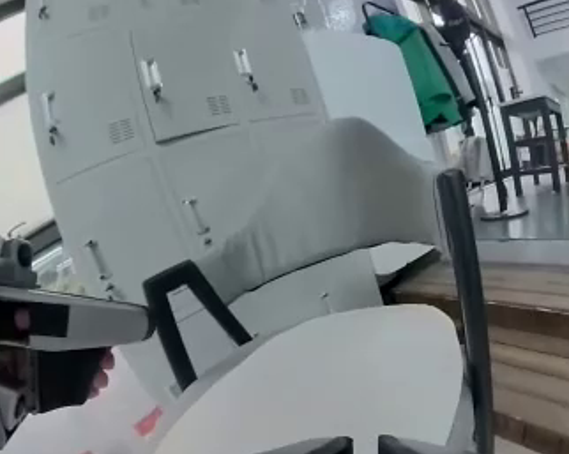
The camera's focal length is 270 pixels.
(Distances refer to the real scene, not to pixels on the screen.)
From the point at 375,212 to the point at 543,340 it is 0.661m.
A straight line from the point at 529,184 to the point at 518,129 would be 0.639m long.
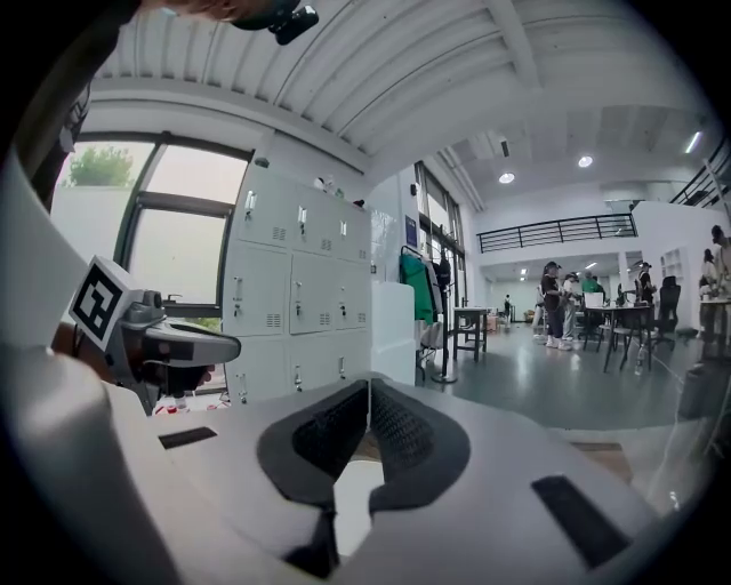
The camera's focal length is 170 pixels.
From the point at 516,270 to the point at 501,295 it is 0.837m.
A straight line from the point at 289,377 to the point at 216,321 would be 0.886m long.
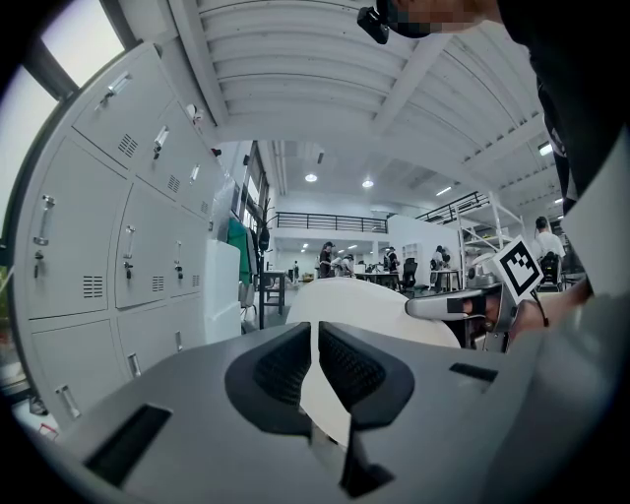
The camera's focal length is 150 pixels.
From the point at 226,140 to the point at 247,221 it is 2.456m.
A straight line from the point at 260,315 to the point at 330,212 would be 4.660m long.
